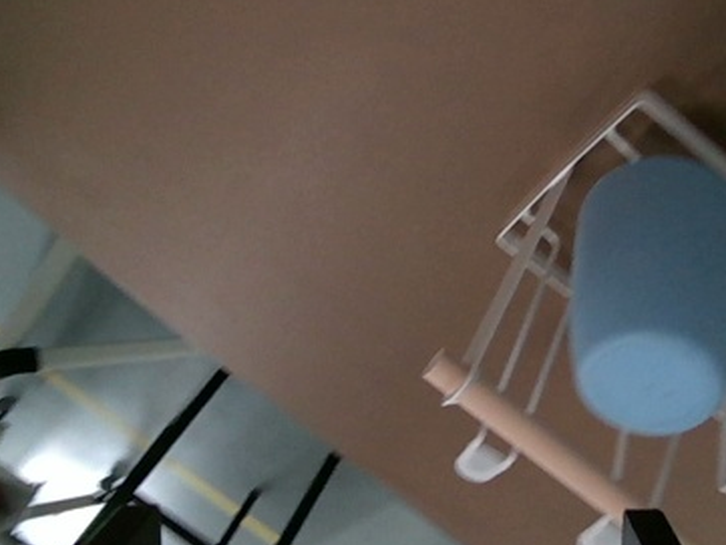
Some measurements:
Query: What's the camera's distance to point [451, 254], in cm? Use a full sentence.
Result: From the lens, point [451, 254] is about 49.4 centimetres away.
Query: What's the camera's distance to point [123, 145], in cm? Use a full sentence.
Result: From the lens, point [123, 145] is about 56.8 centimetres away.
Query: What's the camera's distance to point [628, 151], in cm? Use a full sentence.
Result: From the lens, point [628, 151] is about 38.8 centimetres away.
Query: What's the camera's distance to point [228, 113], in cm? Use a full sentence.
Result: From the lens, point [228, 113] is about 50.3 centimetres away.
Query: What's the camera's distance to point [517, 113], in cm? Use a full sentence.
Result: From the lens, point [517, 113] is about 40.5 centimetres away.
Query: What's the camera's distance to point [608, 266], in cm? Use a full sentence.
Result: From the lens, point [608, 266] is about 31.0 centimetres away.
